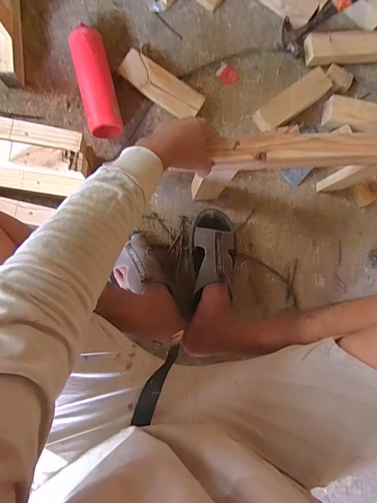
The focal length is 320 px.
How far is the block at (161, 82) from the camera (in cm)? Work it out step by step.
Opposite edges: (122, 60), (198, 113)
Actual size ~ 20.8 cm
Size in the image = sqrt((198 - 122)**2 + (113 - 60)**2) = 93 px
Distance from the camera = focal length * actual size / size in the image = 320 * 20.8 / 93 = 71.6 cm
